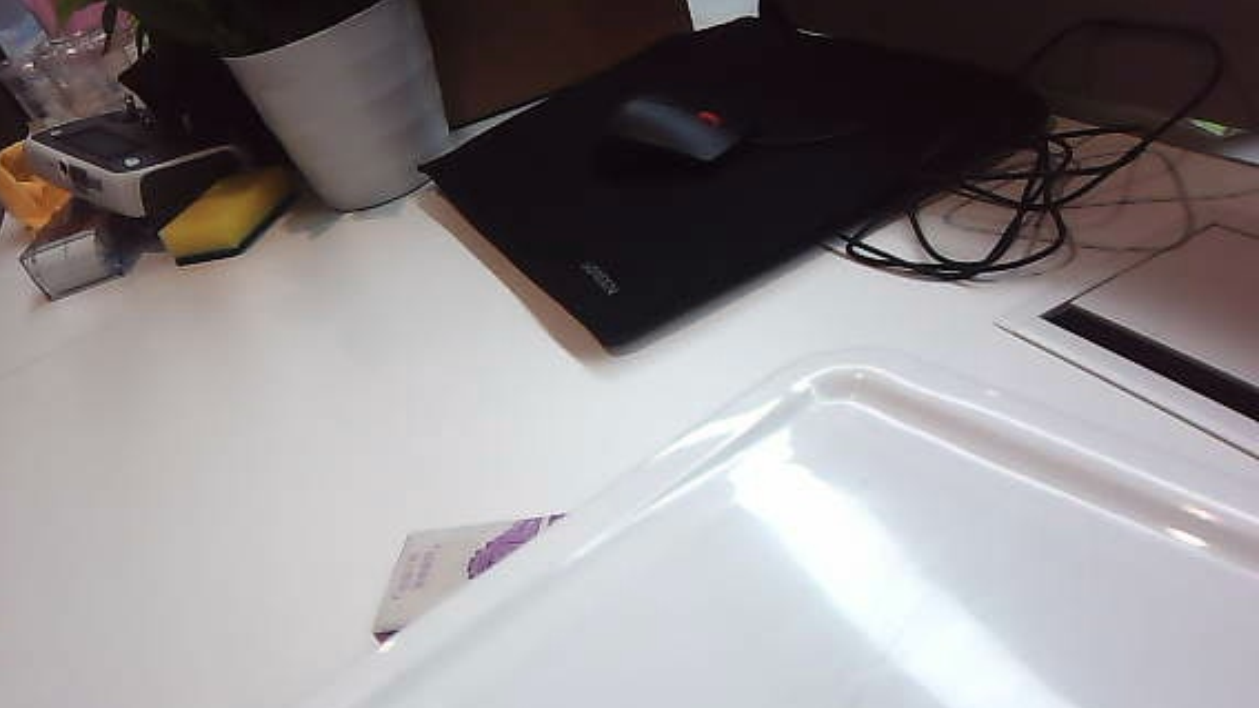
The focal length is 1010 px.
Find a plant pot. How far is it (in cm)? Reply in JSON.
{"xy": [349, 96], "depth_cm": 74.6}
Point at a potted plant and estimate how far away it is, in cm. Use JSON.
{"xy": [323, 52], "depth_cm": 71.9}
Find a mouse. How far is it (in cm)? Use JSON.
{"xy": [653, 120], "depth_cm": 61.4}
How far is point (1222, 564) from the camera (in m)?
0.30
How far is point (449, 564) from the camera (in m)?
0.39
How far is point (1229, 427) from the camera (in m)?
0.36
